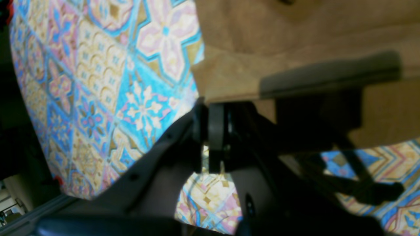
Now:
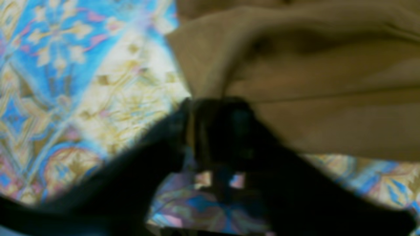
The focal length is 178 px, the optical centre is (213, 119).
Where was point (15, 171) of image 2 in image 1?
hidden
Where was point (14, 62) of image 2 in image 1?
[122, 127]
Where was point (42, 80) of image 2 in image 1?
[141, 138]
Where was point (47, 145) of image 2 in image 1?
hidden
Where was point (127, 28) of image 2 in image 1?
[181, 103]
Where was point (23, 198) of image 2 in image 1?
hidden
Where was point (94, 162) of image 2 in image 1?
hidden
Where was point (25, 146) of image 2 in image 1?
hidden
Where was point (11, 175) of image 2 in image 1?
hidden
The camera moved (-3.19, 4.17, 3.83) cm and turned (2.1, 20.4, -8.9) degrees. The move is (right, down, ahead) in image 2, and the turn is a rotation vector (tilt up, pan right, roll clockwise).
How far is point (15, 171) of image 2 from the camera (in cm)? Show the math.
In image 1: hidden, so can't triangulate
Estimated depth ~ 16.2 cm
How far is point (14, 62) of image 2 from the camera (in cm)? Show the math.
In image 1: (122, 127)
Lens distortion: too large to triangulate
Estimated depth ~ 14.2 cm
